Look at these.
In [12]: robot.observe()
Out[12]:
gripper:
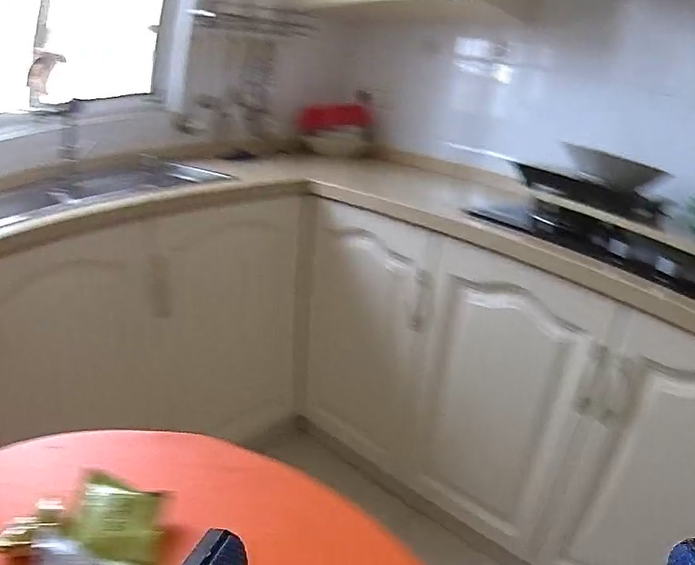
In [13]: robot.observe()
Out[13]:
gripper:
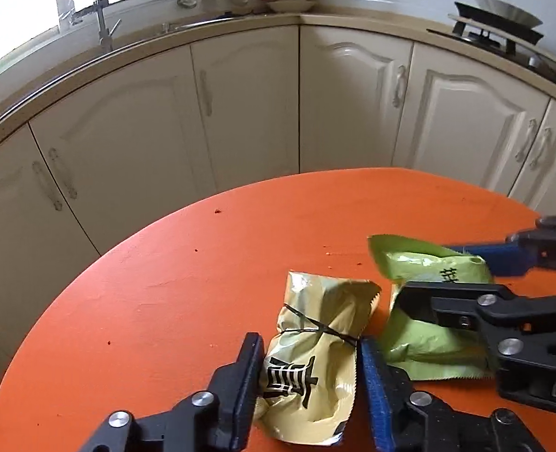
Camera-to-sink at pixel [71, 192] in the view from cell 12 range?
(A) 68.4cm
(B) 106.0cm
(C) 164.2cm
(B)
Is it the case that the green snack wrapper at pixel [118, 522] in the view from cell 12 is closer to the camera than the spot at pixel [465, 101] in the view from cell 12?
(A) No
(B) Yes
(B)
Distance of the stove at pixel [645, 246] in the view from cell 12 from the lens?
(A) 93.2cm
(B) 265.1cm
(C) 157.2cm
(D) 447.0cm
(A)
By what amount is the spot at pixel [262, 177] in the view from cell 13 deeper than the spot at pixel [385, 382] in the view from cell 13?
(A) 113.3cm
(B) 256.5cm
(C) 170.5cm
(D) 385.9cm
(A)
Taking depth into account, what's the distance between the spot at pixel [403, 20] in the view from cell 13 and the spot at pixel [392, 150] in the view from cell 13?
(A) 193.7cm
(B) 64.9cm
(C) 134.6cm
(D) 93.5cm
(B)
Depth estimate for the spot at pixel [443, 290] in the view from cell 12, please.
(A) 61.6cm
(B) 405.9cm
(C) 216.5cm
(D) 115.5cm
(D)
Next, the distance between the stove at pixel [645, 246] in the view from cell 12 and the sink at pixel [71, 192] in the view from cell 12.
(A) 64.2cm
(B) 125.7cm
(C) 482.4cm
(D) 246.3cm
(B)
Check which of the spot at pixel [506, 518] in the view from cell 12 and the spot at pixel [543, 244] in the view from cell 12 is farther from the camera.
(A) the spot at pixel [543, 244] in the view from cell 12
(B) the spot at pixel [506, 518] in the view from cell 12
(B)
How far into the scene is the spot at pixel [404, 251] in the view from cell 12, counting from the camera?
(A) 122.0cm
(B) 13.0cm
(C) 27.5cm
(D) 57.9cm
(A)
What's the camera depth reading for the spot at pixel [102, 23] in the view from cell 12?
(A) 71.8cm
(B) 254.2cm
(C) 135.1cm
(C)
